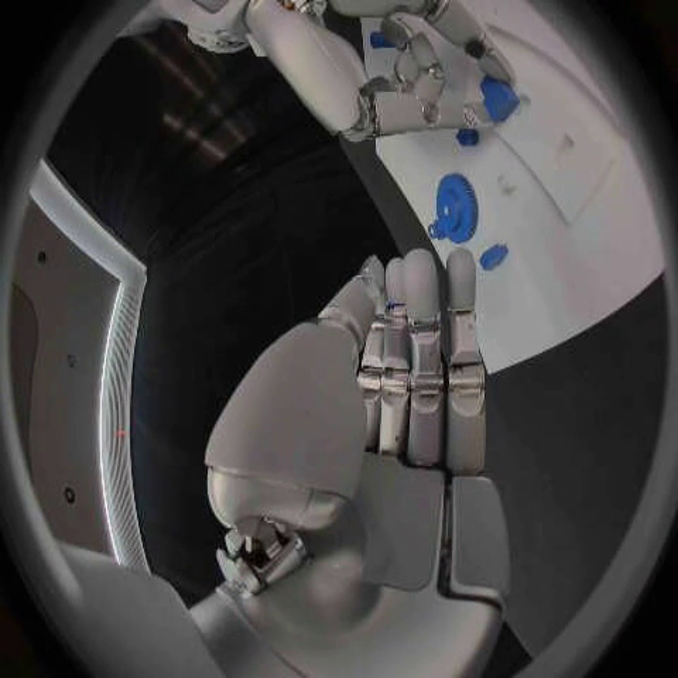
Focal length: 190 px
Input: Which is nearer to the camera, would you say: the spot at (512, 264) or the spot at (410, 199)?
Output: the spot at (512, 264)
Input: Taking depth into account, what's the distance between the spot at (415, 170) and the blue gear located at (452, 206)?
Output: 10.0 cm
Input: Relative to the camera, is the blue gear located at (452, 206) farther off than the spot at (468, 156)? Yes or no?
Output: yes
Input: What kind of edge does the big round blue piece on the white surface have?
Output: A toothed edge, like a gear
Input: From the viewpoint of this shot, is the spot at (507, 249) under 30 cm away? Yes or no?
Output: yes
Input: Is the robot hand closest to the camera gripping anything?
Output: Nothing that can be clearly seen
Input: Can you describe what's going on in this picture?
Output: A grey robotic hand reaches forward in the foreground, while another robotic hand is near a blue object at the top. Several blue pieces, including a round gear-like one, lie on a white surface. The surroundings are mostly dark, with a bright lit strip at the left.
